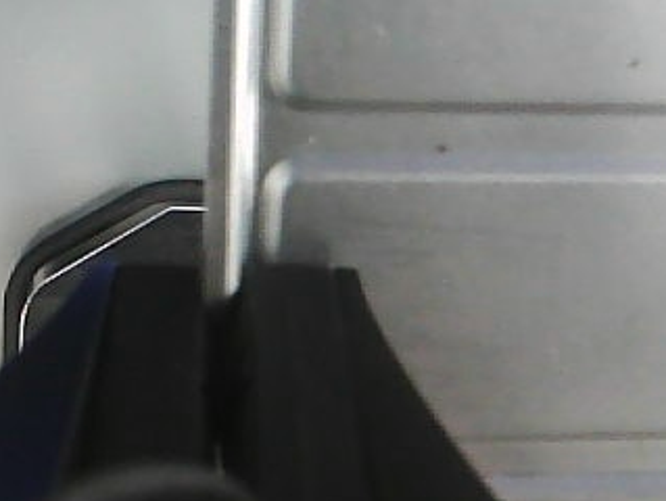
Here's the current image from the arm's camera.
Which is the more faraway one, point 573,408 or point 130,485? point 573,408
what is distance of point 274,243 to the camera around 5.1 in
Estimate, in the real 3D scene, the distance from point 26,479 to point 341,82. around 2.6 in
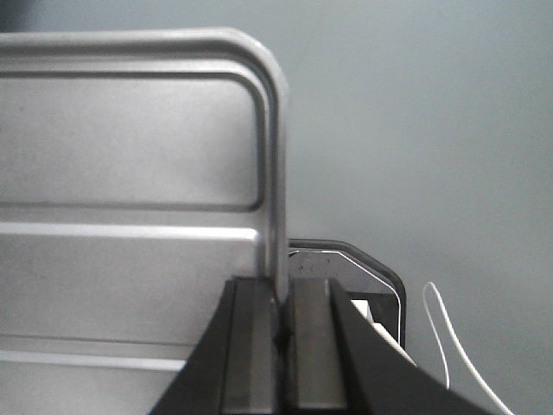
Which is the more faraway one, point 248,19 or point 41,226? point 248,19
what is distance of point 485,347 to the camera around 46.5 in
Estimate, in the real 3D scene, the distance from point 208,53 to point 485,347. around 51.5 in
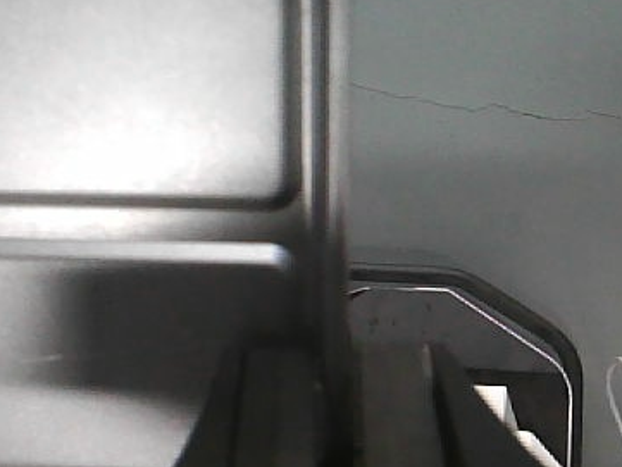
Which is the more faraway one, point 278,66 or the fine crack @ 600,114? the fine crack @ 600,114
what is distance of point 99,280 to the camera around 5.0 in
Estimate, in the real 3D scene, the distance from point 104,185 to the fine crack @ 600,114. around 33.3 in
